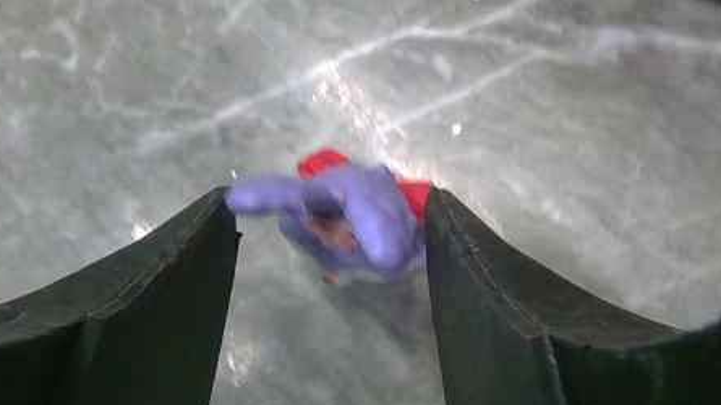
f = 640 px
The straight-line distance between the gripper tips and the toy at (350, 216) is 2.5 cm.
